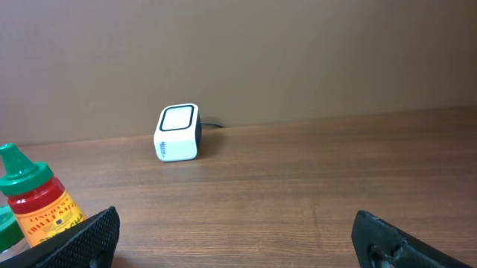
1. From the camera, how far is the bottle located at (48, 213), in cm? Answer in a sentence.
It's 23.5 centimetres away.
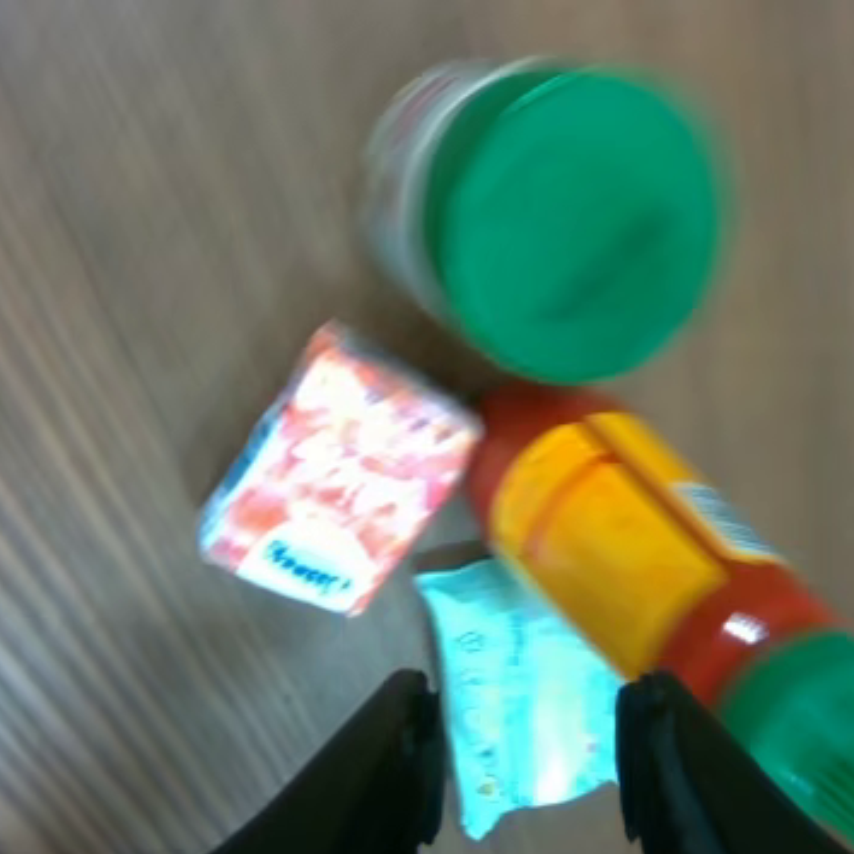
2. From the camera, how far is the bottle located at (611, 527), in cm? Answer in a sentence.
It's 19.2 centimetres away.
